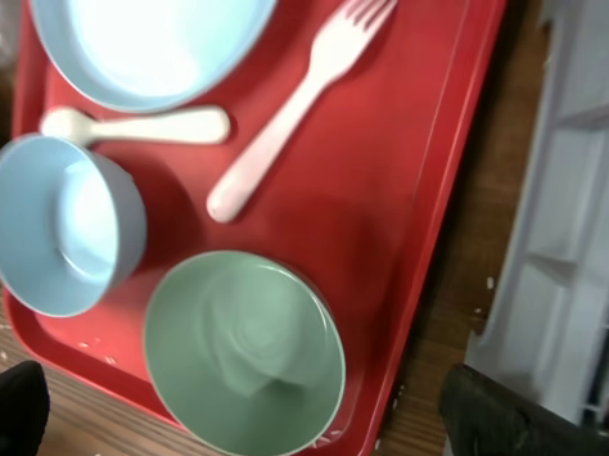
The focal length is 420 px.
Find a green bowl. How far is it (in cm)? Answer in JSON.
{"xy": [246, 359], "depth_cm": 27.2}
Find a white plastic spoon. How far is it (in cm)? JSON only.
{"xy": [198, 126], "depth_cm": 25.9}
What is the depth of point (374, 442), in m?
0.241
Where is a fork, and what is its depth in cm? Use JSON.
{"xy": [346, 34], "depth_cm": 21.6}
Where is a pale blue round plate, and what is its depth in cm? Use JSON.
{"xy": [140, 53], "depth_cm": 27.4}
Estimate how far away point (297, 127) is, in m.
0.242
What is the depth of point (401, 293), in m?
0.228
